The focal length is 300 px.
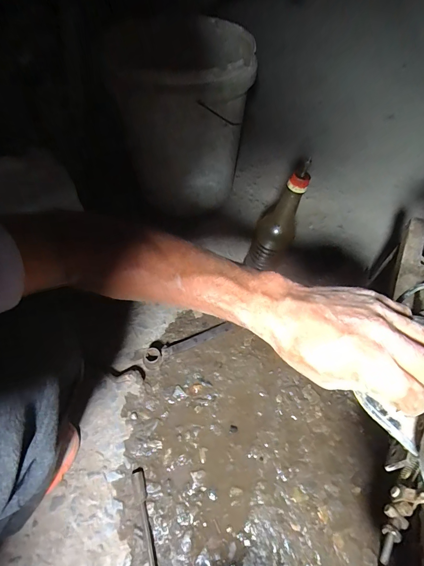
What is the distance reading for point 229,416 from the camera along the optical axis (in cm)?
57.2

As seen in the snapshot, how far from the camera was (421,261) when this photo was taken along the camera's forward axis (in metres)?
0.54

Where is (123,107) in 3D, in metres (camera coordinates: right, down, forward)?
(-0.179, -0.357, 0.614)

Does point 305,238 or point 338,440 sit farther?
point 305,238

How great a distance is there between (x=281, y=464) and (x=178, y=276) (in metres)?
0.44

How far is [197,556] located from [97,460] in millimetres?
217

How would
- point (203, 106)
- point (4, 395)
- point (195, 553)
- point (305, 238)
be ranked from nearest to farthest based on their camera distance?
1. point (4, 395)
2. point (195, 553)
3. point (203, 106)
4. point (305, 238)

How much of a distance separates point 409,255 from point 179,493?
22.34 inches

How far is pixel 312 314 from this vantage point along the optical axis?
24.0cm

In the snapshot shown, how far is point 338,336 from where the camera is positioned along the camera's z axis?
22.6cm

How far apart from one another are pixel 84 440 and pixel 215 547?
0.901 feet

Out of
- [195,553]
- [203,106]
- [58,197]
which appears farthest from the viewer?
[58,197]

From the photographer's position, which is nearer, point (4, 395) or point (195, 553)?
point (4, 395)

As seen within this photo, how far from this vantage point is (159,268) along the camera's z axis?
0.918 ft

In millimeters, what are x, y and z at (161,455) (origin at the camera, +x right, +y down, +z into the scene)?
(-89, 304, 534)

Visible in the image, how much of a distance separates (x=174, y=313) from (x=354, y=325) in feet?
1.63

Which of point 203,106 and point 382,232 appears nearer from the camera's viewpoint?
point 203,106

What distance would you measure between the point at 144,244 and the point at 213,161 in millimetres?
522

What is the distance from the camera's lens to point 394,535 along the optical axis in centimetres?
25.8

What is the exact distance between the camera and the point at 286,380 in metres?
0.61

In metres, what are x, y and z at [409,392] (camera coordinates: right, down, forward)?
(0.139, 0.077, 0.214)

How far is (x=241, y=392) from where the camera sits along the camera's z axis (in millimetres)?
595

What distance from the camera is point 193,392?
1.952ft
